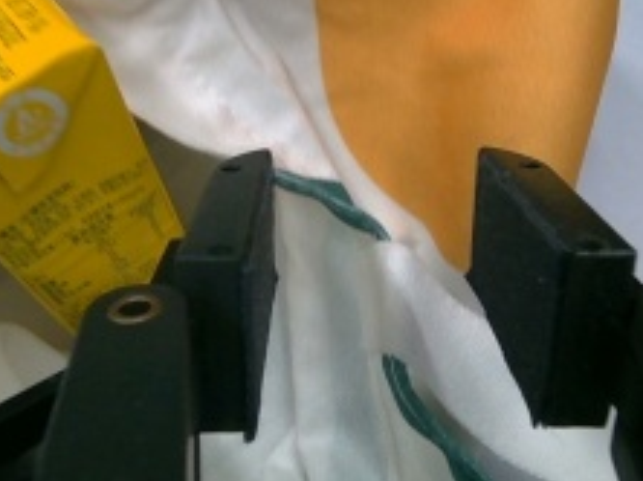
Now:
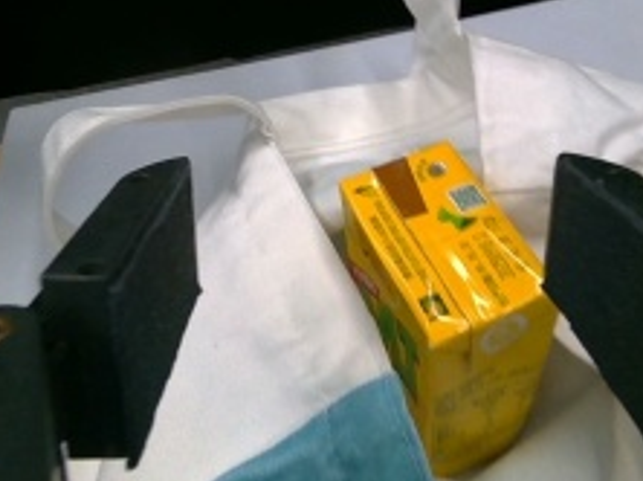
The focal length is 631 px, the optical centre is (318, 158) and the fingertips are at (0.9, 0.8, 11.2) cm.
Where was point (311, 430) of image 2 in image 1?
out of view
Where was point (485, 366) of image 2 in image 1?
[36, 178]
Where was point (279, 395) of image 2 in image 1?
out of view
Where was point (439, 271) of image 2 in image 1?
out of view
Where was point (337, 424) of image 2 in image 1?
out of view
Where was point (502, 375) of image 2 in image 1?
[91, 190]
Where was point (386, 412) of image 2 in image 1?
out of view
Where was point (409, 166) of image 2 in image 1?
out of view
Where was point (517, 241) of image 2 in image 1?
out of view
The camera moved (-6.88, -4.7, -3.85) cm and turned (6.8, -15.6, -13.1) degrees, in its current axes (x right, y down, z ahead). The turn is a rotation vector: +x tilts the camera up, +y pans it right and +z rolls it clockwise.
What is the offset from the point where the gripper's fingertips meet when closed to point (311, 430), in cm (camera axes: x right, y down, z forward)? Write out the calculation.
In image 1: out of view, so can't triangulate
Depth by eye ≈ 17.3 cm
Right of the camera = (x − centre x) × depth / focal length = (311 − 318) × 17.3 / 631 = -0.2 cm
Down from the camera = (y − centre y) × depth / focal length = (430 − 158) × 17.3 / 631 = 7.5 cm
Offset = (right, down, depth) − fingertips = (-0.2, 7.5, 17.3) − (0.9, 0.8, 11.2) = (-1.1, 6.7, 6.1) cm
Is that point where the fingertips would close? no
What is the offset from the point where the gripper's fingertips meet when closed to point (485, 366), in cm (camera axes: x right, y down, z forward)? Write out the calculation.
In image 1: (36, 178)
Lens distortion: small
Corrected for the turn = (36, 178) rotated by (-6.8, 15.6, 13.1) degrees = (216, 208)
Disparity in x = 216 − 485 = -269 px
Pixels from centre = 216 − 318 = -102 px
Depth = (focal length × move right − pixels from centre × move ahead) / disparity = (631 × (-6.88) − (-102) × (-3.85)) / (-269) = (-4341.28 − 392.7) / (-269) = -4733.98 / (-269) = 17.6 cm
Right of the camera = (x − centre x) × depth / focal length = (485 − 318) × 17.6 / 631 = 4.7 cm
Down from the camera = (y − centre y) × depth / focal length = (366 − 158) × 17.6 / 631 = 5.8 cm
Offset = (right, down, depth) − fingertips = (4.7, 5.8, 17.6) − (0.9, 0.8, 11.2) = (3.8, 5.0, 6.4) cm
Is that point where the fingertips would close? no
